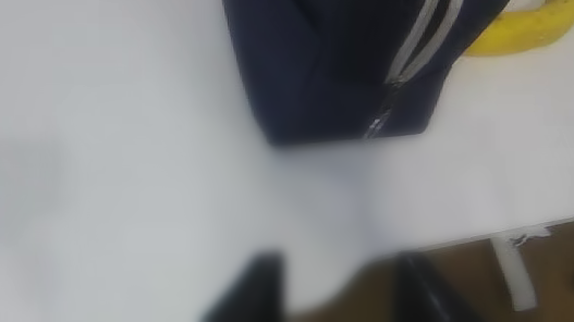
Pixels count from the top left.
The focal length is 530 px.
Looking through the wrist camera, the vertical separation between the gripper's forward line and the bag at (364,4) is 1.8 inches up.
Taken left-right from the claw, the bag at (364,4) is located 0.6 inches right.
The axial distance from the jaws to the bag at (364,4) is 8.0 inches.
